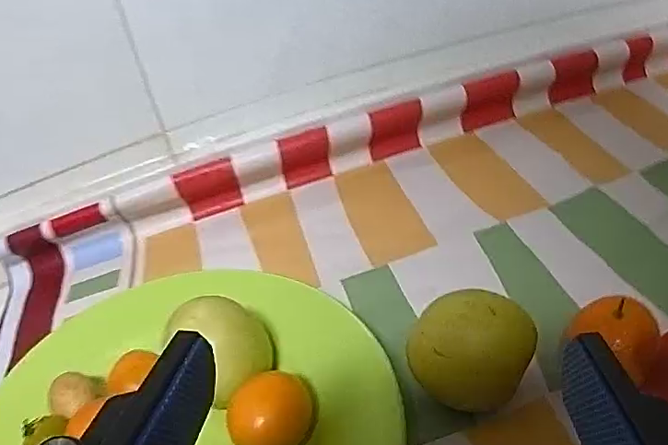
What's the depth of the green apple located at (x=237, y=336) in this frame in centimetres? Just the number.
22.7
What's the depth of the orange located at (x=273, y=411) in this frame in centimetres? Just the number.
20.1
What's the depth of the yellow-green fruit located at (x=473, y=345) in this frame in centimetres? Just the number.
19.9
Please check if the yellow-green fruit located at (x=473, y=345)'s width goes beyond 2 centimetres.
yes
